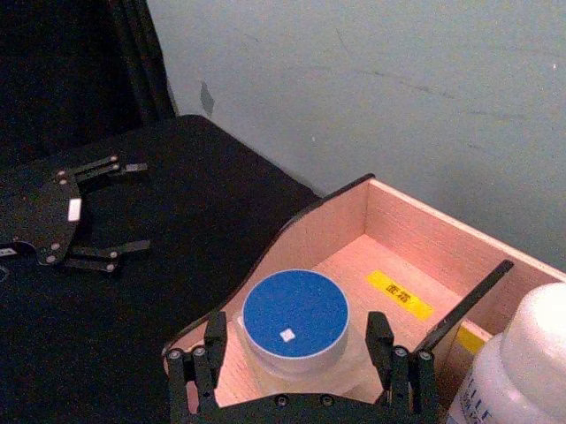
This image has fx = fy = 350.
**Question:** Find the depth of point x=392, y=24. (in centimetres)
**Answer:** roughly 28.5 centimetres

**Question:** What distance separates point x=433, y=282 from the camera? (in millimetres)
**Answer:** roughly 247 millimetres

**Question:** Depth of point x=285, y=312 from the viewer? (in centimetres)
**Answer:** roughly 15.3 centimetres

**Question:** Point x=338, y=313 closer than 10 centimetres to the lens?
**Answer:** no

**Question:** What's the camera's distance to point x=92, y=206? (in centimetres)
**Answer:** roughly 51.2 centimetres

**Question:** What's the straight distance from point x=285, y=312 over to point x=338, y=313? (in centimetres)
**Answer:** roughly 2.3 centimetres

